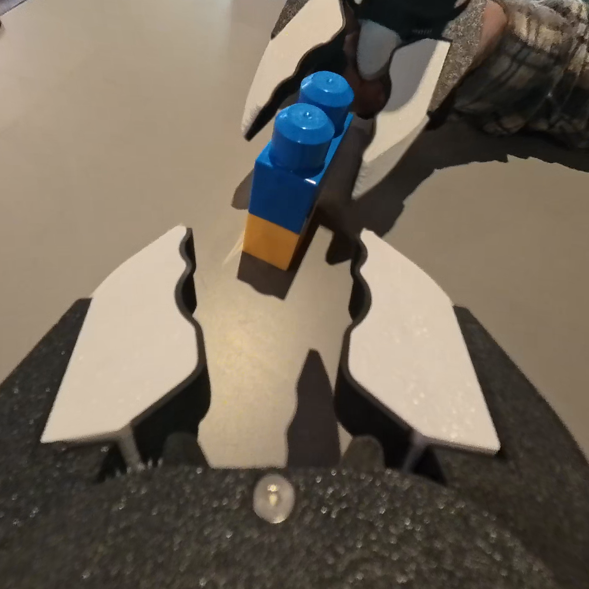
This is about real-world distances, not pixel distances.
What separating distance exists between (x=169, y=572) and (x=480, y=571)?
0.038 metres

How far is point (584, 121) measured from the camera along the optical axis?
31.6 centimetres

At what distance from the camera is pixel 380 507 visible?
5.3 centimetres

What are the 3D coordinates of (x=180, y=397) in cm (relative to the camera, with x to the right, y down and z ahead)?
(-2.2, 1.9, 6.9)

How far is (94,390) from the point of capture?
0.223 feet

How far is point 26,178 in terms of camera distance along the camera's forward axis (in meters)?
0.209

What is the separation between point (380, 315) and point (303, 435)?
4.40 inches

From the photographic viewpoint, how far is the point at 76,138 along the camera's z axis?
23.1 centimetres

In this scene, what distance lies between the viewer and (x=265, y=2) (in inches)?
14.82

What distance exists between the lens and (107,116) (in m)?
0.246

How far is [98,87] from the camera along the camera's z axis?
0.259m

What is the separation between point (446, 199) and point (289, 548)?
285mm

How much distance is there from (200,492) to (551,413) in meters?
0.065

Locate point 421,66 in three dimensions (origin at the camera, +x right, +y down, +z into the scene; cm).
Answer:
(6.8, -12.3, 17.8)

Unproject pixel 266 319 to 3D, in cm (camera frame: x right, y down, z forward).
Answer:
(-1.7, 1.3, 20.3)

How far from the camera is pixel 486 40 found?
242 millimetres

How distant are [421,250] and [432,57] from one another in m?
0.120
